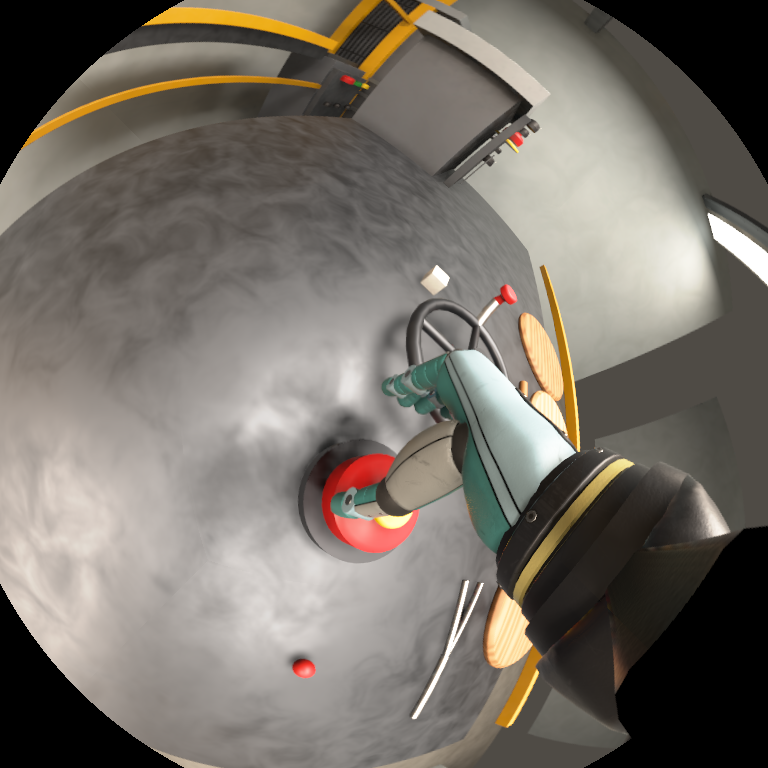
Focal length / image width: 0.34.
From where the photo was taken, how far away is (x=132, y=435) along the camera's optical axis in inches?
4.90

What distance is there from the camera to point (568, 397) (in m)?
0.663

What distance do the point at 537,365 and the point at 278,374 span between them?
1.821 feet

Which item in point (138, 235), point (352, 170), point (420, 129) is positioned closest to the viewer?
point (138, 235)

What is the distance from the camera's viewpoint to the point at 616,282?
164.3 cm

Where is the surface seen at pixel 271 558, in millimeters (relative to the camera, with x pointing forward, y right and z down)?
(157, -87, 134)

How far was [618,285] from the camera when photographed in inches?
64.96

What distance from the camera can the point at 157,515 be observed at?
0.118m

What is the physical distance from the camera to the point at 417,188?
55.6 centimetres

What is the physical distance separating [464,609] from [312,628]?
203 millimetres

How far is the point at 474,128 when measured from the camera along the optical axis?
1.653 feet

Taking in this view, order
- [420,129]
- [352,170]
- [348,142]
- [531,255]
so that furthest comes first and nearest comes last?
[531,255] > [420,129] > [348,142] > [352,170]

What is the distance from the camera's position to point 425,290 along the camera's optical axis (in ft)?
1.256

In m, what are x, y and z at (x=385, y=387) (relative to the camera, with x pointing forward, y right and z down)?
(0.211, 0.001, 0.003)

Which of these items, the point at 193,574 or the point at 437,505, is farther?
the point at 437,505

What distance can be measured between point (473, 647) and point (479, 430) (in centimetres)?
39.1

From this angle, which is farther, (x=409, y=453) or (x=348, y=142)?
(x=348, y=142)

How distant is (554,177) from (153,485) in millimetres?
2574

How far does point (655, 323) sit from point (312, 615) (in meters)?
3.406

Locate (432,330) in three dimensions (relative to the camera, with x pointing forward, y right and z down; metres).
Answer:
(0.282, 0.054, -0.059)

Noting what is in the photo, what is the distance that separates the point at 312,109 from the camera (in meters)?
0.866

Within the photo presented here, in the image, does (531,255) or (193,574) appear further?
(531,255)

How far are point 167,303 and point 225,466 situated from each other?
0.149 meters
